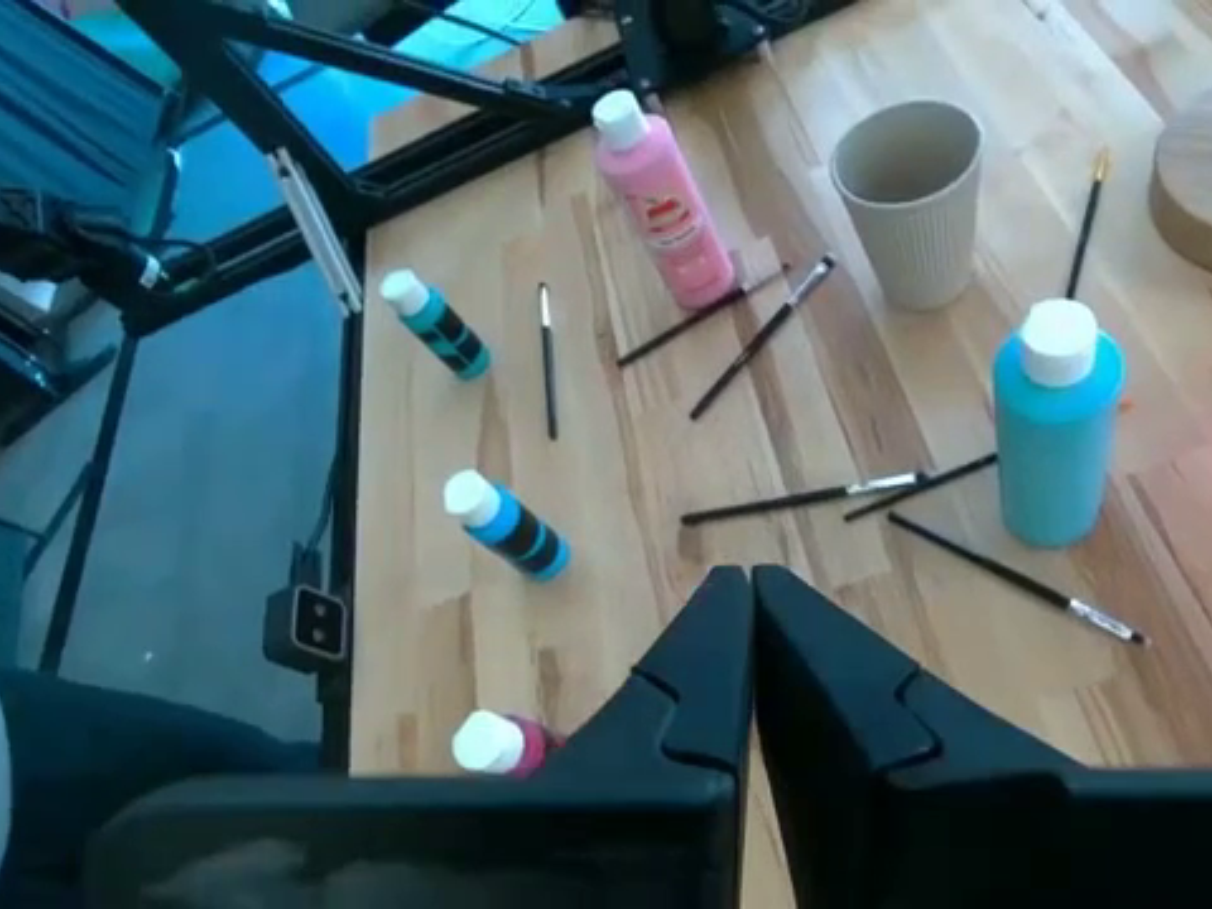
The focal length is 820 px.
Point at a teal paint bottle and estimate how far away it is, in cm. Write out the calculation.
Location: (417, 301)
Endpoints: (388, 275), (483, 369)
Size in pixels = sqrt((483 - 388)^2 + (369 - 275)^2) = 134 px
Physical size: about 10.1 cm
Depth = focal length * physical size / size in pixels = 820 * 10.1 / 134 = 61.8 cm
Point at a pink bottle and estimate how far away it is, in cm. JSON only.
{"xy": [647, 175], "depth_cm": 49.3}
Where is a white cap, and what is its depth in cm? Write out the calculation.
Location: (1061, 324)
Endpoints: (1059, 299), (1059, 387)
Size in pixels = 387 - 299 = 88 px
Physical size: about 3.4 cm
Depth = focal length * physical size / size in pixels = 820 * 3.4 / 88 = 31.7 cm
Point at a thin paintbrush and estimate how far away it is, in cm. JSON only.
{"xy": [1061, 602], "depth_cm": 41.5}
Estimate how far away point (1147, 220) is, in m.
0.51
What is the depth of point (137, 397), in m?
2.29
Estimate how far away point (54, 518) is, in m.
2.10
